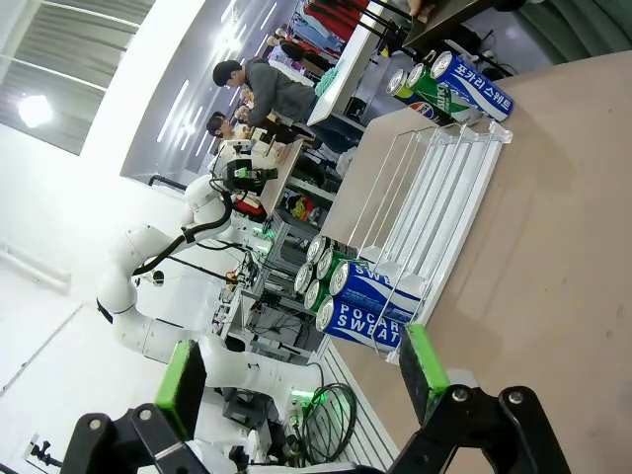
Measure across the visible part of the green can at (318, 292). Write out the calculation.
Real size ~ 4.8 cm
Edges: (309, 310), (323, 283)
Size in pixels = sqrt((323 - 309)**2 + (310 - 283)**2) = 30 px
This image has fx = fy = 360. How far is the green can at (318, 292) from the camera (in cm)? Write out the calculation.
Distance = focal length * real size / size in pixels = 360 * 4.8 / 30 = 57.6 cm
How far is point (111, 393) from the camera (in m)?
3.01
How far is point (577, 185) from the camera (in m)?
0.32
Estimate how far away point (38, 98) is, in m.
3.17
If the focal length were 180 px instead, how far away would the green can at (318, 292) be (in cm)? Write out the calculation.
Distance = focal length * real size / size in pixels = 180 * 4.8 / 30 = 28.8 cm
